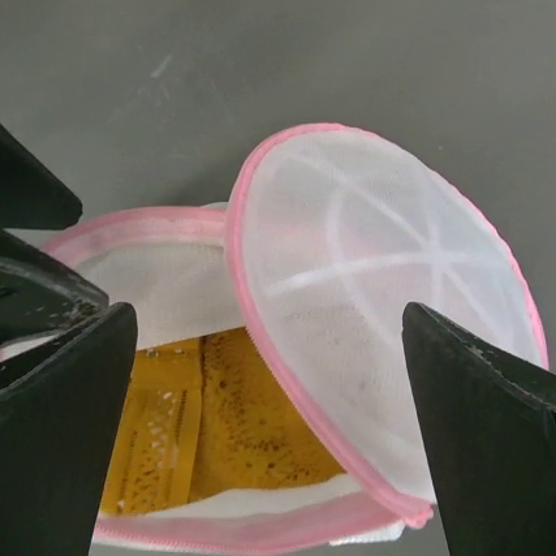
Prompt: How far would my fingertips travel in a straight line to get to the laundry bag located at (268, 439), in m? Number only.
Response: 0.067

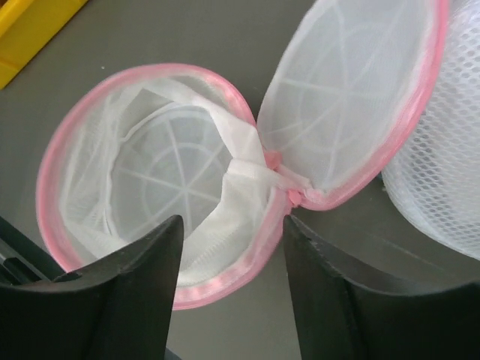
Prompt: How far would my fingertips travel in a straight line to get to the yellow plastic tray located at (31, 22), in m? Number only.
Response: 0.366

